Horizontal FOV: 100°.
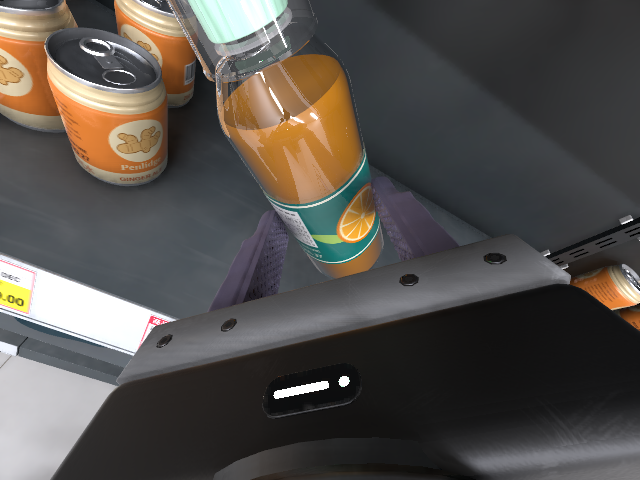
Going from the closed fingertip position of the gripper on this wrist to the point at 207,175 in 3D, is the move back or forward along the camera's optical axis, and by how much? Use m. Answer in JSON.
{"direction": "forward", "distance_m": 0.087}

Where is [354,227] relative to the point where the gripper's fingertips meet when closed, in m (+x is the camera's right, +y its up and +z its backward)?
(0.017, -0.013, 0.014)

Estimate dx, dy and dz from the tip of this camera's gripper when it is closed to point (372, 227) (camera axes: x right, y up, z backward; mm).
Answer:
(32, -12, -4)

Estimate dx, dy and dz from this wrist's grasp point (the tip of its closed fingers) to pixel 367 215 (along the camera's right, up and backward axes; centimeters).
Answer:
(2.6, -0.5, 1.0)

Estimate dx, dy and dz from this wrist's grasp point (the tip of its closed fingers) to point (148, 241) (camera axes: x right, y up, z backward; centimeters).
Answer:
(-14.3, -2.2, -3.0)

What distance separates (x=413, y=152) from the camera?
0.384m

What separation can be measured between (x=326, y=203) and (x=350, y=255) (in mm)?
58

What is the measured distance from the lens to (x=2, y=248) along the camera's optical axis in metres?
0.173

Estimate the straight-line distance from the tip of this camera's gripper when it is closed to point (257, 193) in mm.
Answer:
130

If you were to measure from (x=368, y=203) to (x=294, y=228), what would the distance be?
50 mm

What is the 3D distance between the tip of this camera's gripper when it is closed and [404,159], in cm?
26.2

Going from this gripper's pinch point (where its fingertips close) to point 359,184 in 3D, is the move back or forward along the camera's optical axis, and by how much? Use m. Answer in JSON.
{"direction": "back", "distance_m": 0.033}

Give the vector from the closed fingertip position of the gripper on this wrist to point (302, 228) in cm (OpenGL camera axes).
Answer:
(-1.6, -1.4, 1.9)

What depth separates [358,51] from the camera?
306 millimetres

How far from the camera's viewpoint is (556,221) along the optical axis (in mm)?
418

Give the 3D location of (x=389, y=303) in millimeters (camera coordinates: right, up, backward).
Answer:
(16, -15, -63)

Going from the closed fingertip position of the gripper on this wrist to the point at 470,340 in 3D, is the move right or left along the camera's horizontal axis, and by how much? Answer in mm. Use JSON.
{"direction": "right", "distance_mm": 22}

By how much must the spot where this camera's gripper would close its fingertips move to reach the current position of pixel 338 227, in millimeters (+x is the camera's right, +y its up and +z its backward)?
(6, -13, 22)

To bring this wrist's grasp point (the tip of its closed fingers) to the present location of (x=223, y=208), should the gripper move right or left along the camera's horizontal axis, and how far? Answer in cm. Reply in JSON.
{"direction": "left", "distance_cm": 9.9}
